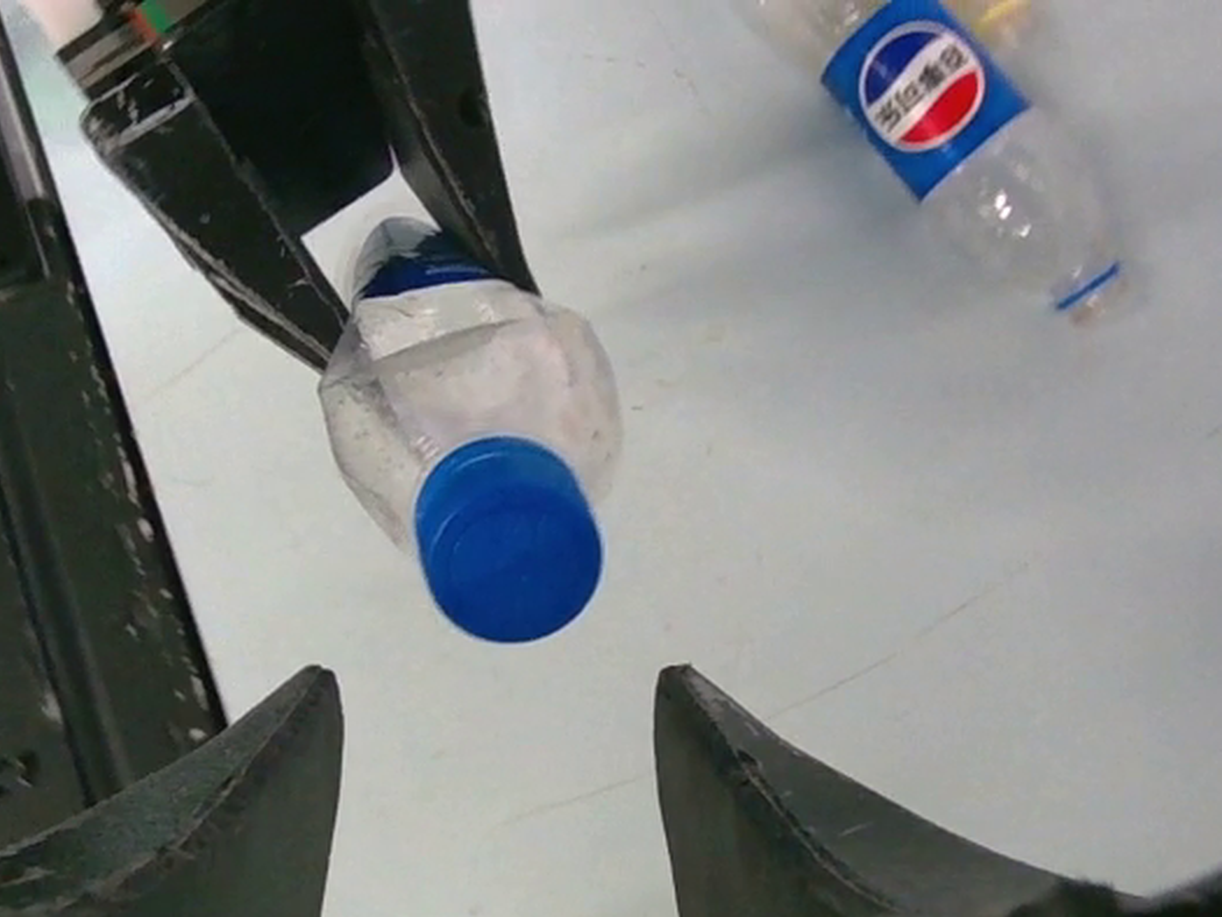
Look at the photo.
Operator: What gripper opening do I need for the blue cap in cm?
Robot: 2.7 cm.
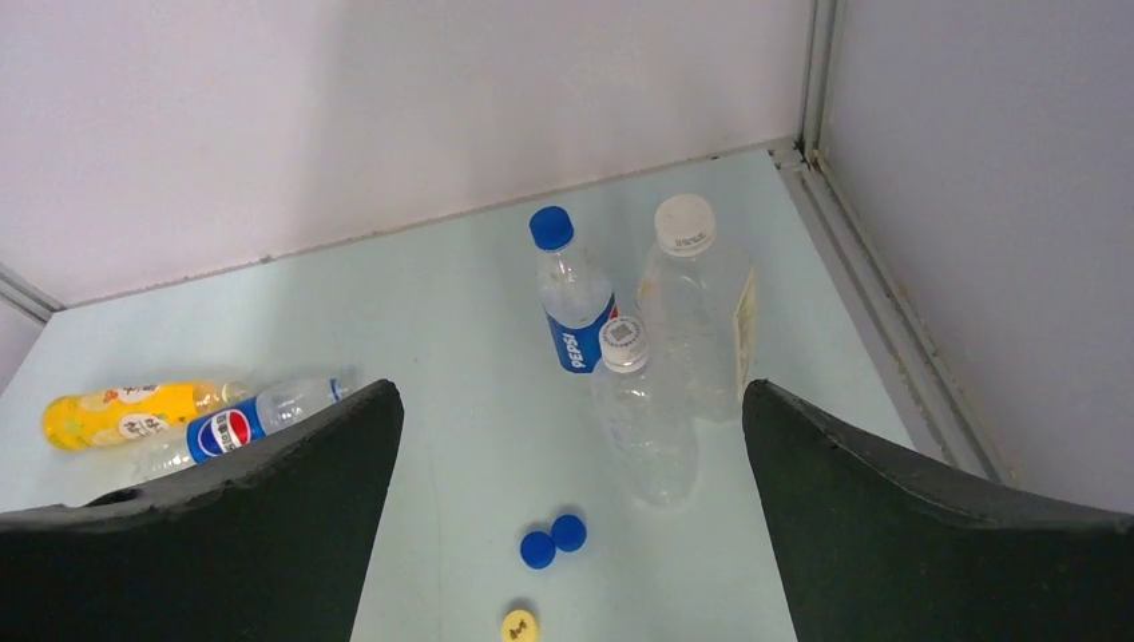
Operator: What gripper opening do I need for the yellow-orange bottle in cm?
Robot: 5.5 cm.
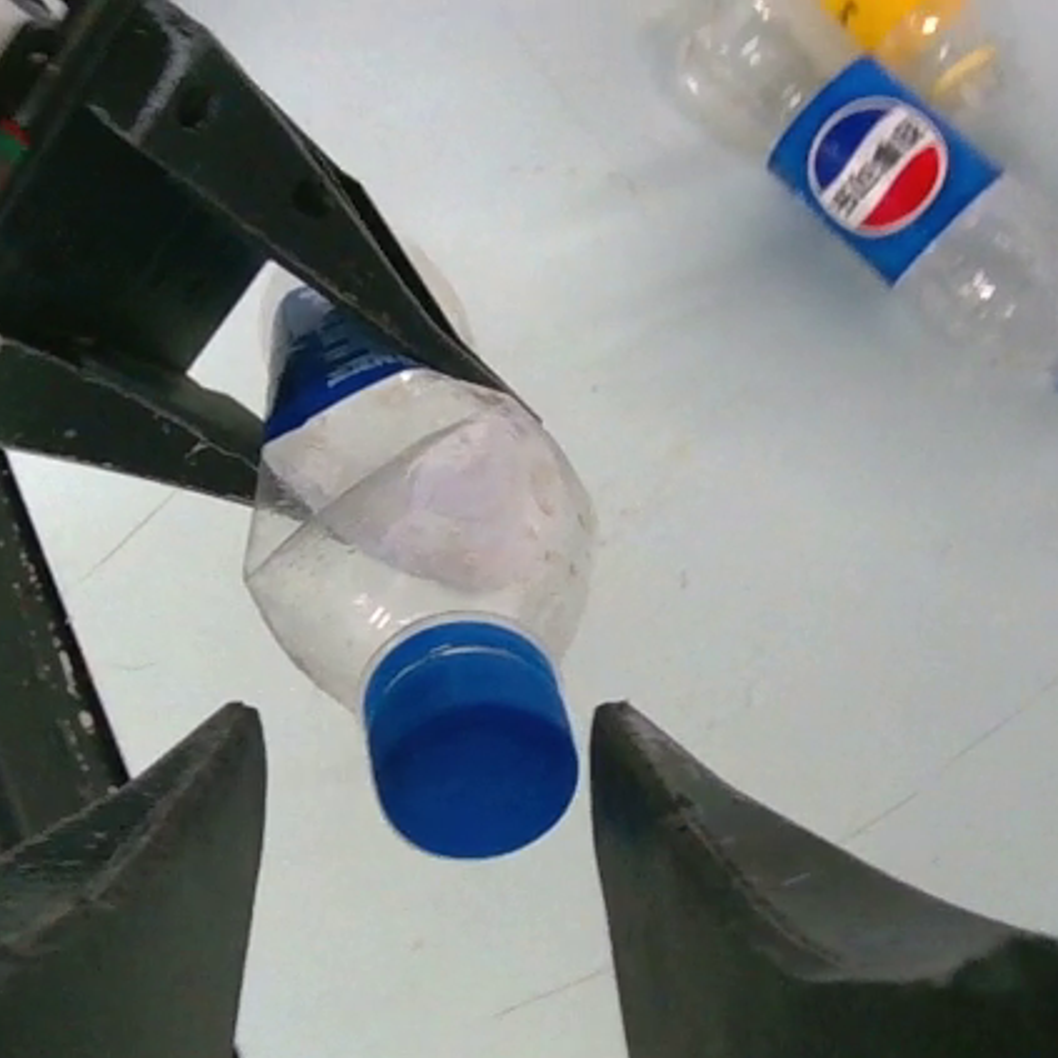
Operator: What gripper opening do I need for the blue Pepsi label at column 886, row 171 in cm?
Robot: 7.3 cm.
